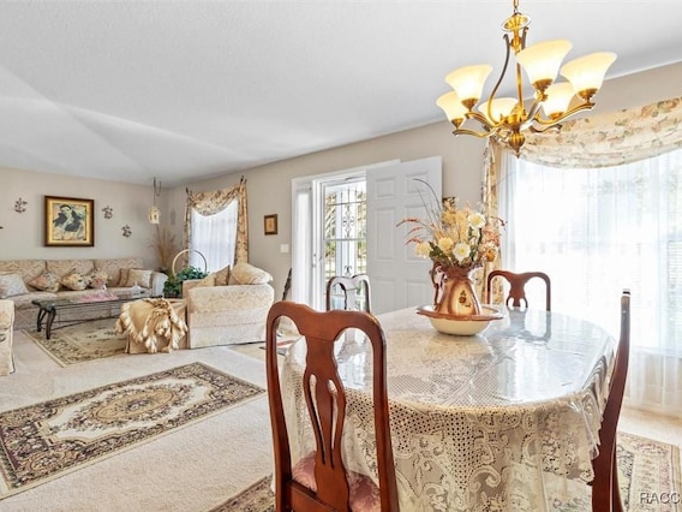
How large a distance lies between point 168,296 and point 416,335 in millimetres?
4789

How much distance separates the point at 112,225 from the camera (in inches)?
254

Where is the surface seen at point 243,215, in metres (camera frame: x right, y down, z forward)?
(-1.53, -0.63, 5.57)

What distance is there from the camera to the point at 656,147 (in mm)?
2337

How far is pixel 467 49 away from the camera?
7.39 ft

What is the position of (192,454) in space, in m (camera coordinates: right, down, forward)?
(-0.81, 1.09, 1.94)

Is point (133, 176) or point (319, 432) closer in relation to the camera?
point (319, 432)

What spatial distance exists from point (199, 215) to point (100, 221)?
1.72 meters

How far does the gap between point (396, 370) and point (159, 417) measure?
1.94m

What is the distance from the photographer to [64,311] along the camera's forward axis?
15.1 feet

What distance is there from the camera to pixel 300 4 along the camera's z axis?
6.17 ft

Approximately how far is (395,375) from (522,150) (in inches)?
98.8

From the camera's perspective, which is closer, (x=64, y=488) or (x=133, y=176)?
(x=64, y=488)

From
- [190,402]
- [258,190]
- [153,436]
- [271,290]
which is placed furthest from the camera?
[258,190]

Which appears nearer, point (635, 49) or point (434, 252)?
point (434, 252)

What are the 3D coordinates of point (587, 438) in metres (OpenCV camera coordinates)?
(0.63, 0.46, 0.90)

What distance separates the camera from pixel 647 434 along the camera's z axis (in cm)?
217

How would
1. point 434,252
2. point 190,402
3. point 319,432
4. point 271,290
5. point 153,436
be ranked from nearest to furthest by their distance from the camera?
point 319,432 < point 434,252 < point 153,436 < point 190,402 < point 271,290

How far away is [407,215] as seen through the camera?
3.54 meters

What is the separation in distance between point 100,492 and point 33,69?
9.87ft

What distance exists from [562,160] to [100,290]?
6.16 meters

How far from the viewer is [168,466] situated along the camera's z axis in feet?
6.04

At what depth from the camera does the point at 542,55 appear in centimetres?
139
